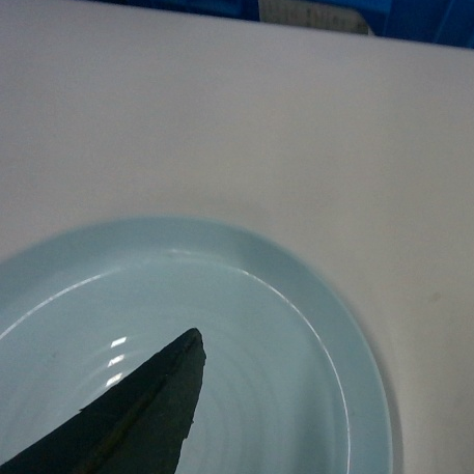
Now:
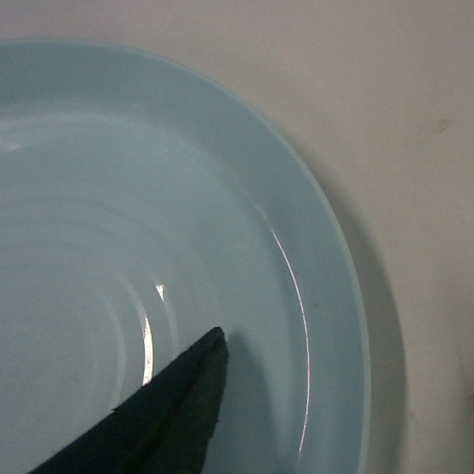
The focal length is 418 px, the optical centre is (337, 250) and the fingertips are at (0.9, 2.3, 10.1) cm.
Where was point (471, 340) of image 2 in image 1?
[443, 445]
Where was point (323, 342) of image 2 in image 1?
[357, 437]
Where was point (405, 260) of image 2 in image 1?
[407, 388]
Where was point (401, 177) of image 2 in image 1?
[409, 332]
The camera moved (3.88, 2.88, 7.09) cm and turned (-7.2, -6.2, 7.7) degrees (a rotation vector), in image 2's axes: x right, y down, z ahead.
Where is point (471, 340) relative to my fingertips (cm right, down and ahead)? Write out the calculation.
Match in image 1: (443, 445)
Lens distortion: small
Corrected for the turn = (443, 445) rotated by (7.2, 6.2, -7.7) degrees = (508, 372)
Shift in x = 508 − 471 = 37 px
Pixels from centre = 508 − 337 = 171 px
Depth = (focal length × move right − pixels from centre × move ahead) / shift = (418 × 3.88 − 171 × 7.09) / 37 = (1621.84 − 1212.39) / 37 = 409.45 / 37 = 11.1 cm
Right of the camera = (x − centre x) × depth / focal length = (471 − 337) × 11.1 / 418 = 3.6 cm
Down from the camera = (y − centre y) × depth / focal length = (340 − 250) × 11.1 / 418 = 2.4 cm
From the fingertips = (right, down, depth) − fingertips = (3.6, 2.4, 11.1) − (0.9, 2.3, 10.1) = (2.7, 0.1, 1.0) cm
Would the fingertips close on that exact spot? maybe
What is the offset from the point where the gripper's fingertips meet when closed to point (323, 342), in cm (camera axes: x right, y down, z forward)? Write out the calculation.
Match in image 1: (357, 437)
Lens distortion: small
Corrected for the turn = (357, 437) rotated by (7.2, 6.2, -7.7) degrees = (421, 372)
Shift in x = 421 − 323 = 98 px
Pixels from centre = 421 − 337 = 84 px
Depth = (focal length × move right − pixels from centre × move ahead) / shift = (418 × 3.88 − 84 × 7.09) / 98 = (1621.84 − 595.56) / 98 = 1026.28 / 98 = 10.5 cm
Right of the camera = (x − centre x) × depth / focal length = (323 − 337) × 10.5 / 418 = -0.4 cm
Down from the camera = (y − centre y) × depth / focal length = (342 − 250) × 10.5 / 418 = 2.3 cm
From the fingertips = (right, down, depth) − fingertips = (-0.4, 2.3, 10.5) − (0.9, 2.3, 10.1) = (-1.3, 0.0, 0.4) cm
Would the fingertips close on that exact spot? yes
